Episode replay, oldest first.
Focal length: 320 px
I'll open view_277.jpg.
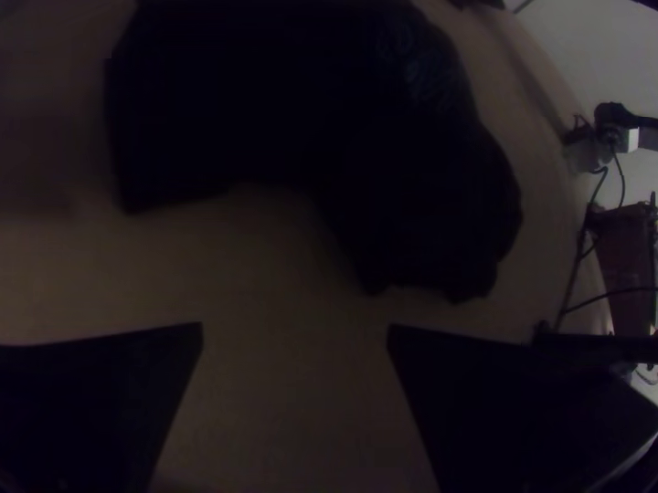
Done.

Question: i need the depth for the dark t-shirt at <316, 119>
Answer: Roughly 0.23 m.

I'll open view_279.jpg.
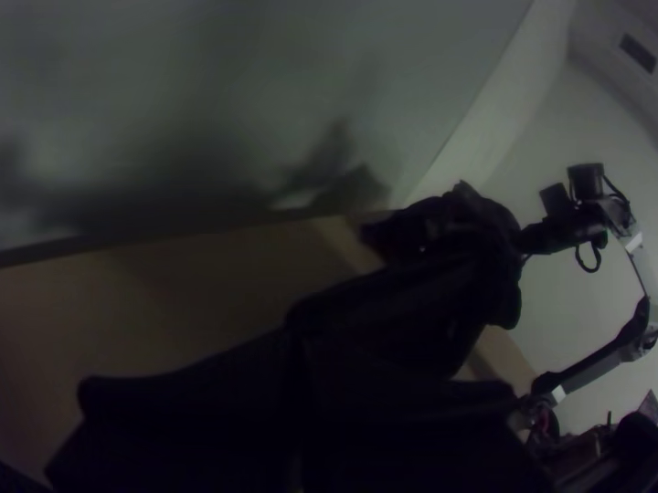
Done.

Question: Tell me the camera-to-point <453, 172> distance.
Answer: Roughly 1.44 m.

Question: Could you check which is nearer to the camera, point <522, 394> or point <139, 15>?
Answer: Point <139, 15>.

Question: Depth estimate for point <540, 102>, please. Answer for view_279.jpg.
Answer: Roughly 1.55 m.

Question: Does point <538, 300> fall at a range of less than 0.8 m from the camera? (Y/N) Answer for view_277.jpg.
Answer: Y.

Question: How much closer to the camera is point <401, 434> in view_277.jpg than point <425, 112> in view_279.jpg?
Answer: 0.69 m.

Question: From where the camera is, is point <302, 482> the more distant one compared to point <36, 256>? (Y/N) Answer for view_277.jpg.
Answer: Y.

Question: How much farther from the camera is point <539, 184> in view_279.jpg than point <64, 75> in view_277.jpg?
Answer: 1.59 m.

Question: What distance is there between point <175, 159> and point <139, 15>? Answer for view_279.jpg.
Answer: Roughly 0.29 m.

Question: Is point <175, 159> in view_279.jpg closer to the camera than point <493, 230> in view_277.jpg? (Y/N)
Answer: N.

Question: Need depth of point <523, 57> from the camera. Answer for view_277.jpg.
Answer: Roughly 0.43 m.

